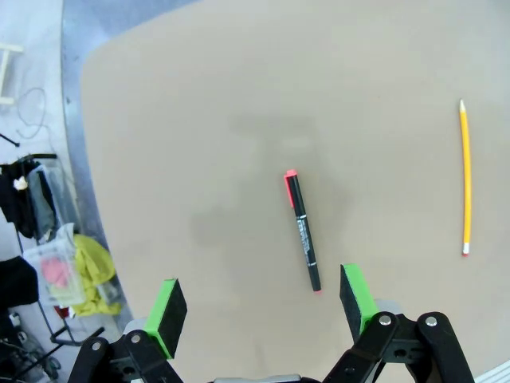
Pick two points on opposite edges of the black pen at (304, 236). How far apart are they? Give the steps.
Real size ≈ 13.3 cm
Edge pixels: (289, 170), (317, 290)
Size in the image = sqrt((317 - 289)^2 + (290 - 170)^2) = 123 px
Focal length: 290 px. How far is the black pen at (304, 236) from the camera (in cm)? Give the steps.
Depth = focal length * real size / size in the image = 290 * 13.3 / 123 = 31.4 cm
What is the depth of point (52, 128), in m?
1.390
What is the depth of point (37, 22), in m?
1.332
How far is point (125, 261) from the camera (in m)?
0.337
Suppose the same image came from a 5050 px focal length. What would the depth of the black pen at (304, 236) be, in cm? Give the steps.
Depth = focal length * real size / size in the image = 5050 * 13.3 / 123 = 546.1 cm
